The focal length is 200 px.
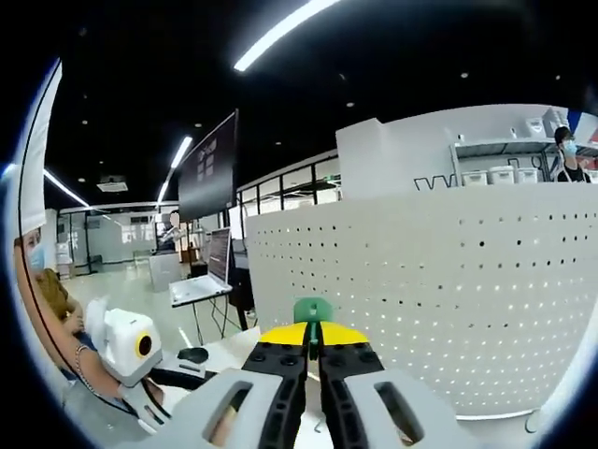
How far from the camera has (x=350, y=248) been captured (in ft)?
0.919

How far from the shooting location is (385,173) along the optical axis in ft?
8.217

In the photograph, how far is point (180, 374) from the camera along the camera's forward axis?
0.470 feet

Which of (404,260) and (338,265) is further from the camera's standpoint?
(338,265)

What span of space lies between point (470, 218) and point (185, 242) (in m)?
5.117

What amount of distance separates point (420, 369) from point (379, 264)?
7.11 inches

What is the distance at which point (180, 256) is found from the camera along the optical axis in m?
4.059

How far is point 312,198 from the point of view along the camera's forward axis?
13.517ft

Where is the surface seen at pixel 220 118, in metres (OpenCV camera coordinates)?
(-1.325, -1.664, 2.393)

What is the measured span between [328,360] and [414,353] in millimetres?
236

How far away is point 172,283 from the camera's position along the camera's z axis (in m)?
0.819

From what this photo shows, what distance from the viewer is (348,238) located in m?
0.282

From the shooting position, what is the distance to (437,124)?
6.540 feet

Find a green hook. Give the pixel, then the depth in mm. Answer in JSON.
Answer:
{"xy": [312, 310], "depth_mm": 122}

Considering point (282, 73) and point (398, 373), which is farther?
point (282, 73)

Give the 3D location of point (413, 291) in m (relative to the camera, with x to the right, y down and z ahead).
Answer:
(0.132, 0.078, 0.219)

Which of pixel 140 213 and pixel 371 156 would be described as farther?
pixel 140 213

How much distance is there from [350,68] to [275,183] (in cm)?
340.5
